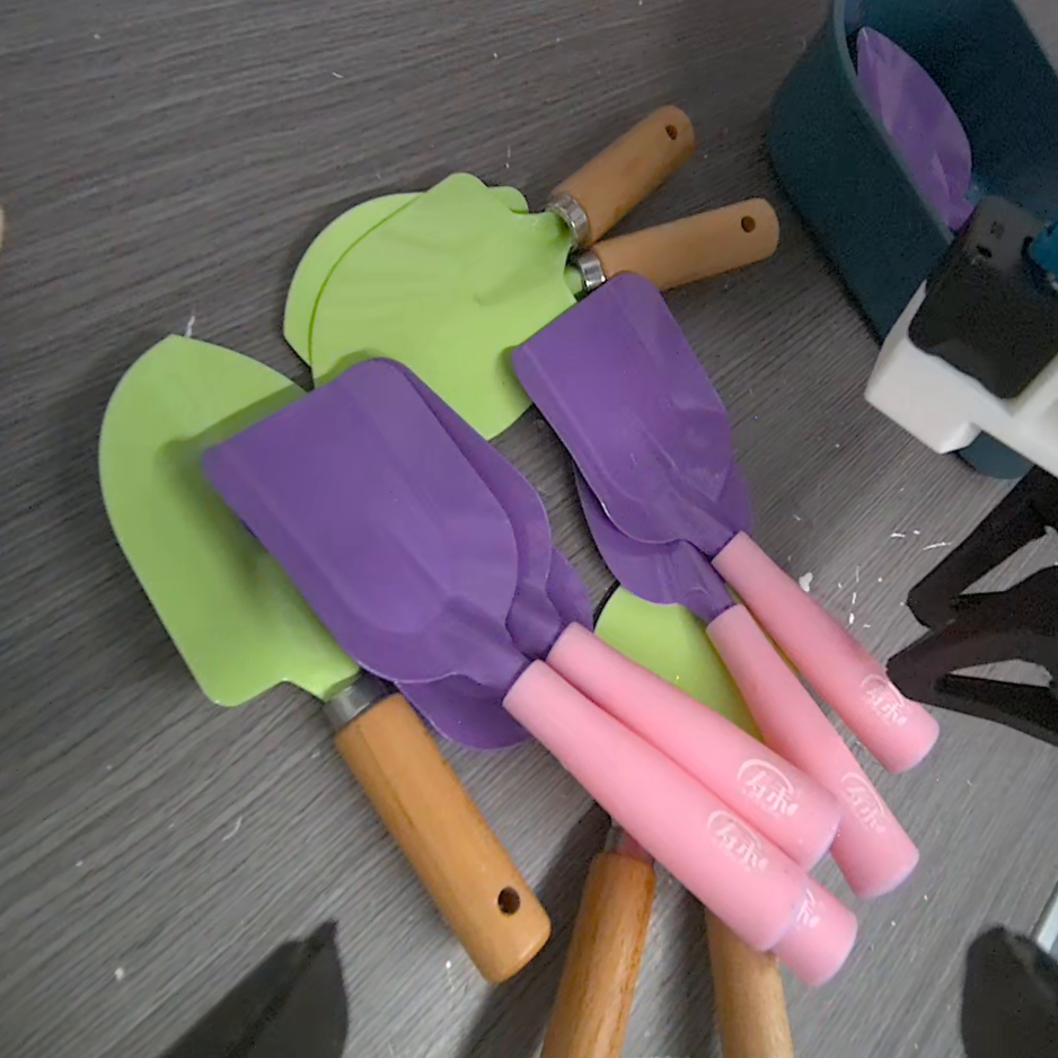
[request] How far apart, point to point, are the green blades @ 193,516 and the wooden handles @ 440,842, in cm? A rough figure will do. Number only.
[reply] 11
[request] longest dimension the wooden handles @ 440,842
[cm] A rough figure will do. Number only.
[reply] 8
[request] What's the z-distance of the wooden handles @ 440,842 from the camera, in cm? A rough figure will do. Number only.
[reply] 20
